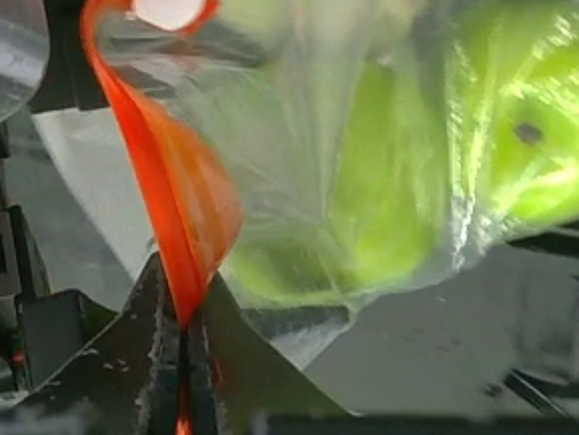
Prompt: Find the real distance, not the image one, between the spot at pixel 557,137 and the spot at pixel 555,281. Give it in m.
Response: ~0.103 m

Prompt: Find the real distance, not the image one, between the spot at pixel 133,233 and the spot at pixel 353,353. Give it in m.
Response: ~0.138 m

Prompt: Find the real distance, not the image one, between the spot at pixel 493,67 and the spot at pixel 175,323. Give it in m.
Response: ~0.191 m

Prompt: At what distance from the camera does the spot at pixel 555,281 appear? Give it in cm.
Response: ~35.0 cm

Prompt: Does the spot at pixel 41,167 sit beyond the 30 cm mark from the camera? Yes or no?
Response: yes

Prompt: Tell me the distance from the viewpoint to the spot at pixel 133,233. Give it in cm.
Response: ~44.1 cm

